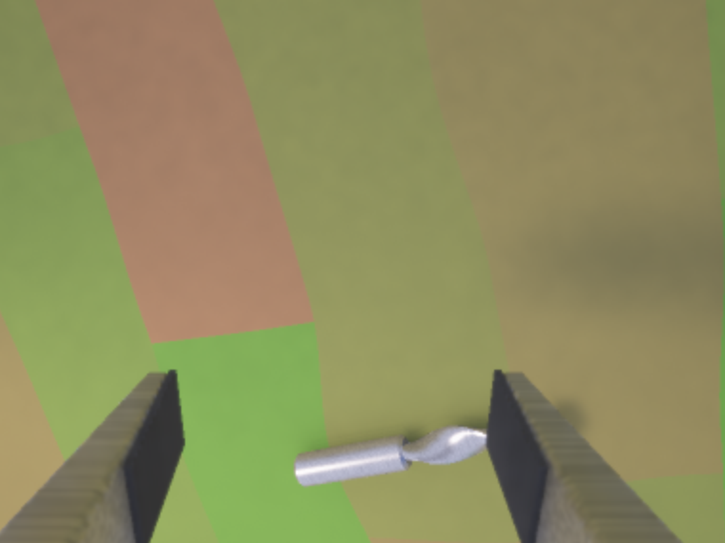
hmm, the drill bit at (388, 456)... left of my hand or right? Right.
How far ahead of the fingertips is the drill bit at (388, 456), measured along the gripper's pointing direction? 5.6 cm.
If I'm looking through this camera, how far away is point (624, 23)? 14.5 cm.
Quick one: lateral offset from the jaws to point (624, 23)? Right by 6.4 cm.
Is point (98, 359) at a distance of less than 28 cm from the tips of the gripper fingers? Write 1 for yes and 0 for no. 1
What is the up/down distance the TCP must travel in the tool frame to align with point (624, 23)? Up by 6.4 cm.
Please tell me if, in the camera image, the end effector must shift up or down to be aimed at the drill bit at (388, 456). Down.
